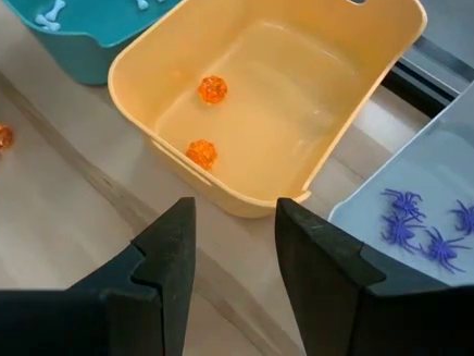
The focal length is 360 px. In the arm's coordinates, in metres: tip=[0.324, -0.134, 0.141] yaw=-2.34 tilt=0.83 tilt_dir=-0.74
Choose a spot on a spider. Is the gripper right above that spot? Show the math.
Spider: pixel (471, 223)
Spot straight below the gripper: (231, 284)
Offset right in the image ≈ 0.177 m
Offset up in the image ≈ 0.040 m
Image right, in the arm's axes = (cos(yaw), sin(yaw)) = (cos(-2.34), sin(-2.34)) = (-0.696, -0.718)
Image up, in the arm's axes = (-sin(yaw), cos(yaw)) = (0.718, -0.696)
Move = offset right × image right + offset up × image up = 0.177 × (-0.696, -0.718) + 0.040 × (0.718, -0.696) = (-0.094, -0.155) m
New position = tip + move = (0.324, -0.134) + (-0.094, -0.155) = (0.230, -0.289) m
Distance to move = √((-0.094)² + (-0.155)²) = 0.181 m
Lined up (within 0.02 m)? 0.181 ≥ 0.02, so no
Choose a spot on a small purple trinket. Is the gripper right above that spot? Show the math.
Small purple trinket: pixel (399, 234)
Spot straight below the gripper: (231, 284)
Offset right in the image ≈ 0.121 m
Offset up in the image ≈ 0.032 m
Image right, in the arm's axes = (cos(yaw), sin(yaw)) = (cos(-2.34), sin(-2.34)) = (-0.696, -0.718)
Image up, in the arm's axes = (-sin(yaw), cos(yaw)) = (0.718, -0.696)
Move = offset right × image right + offset up × image up = 0.121 × (-0.696, -0.718) + 0.032 × (0.718, -0.696) = (-0.061, -0.109) m
New position = tip + move = (0.324, -0.134) + (-0.061, -0.109) = (0.263, -0.243) m
Distance to move = √((-0.061)² + (-0.109)²) = 0.125 m
Lined up (within 0.02 m)? 0.125 ≥ 0.02, so no
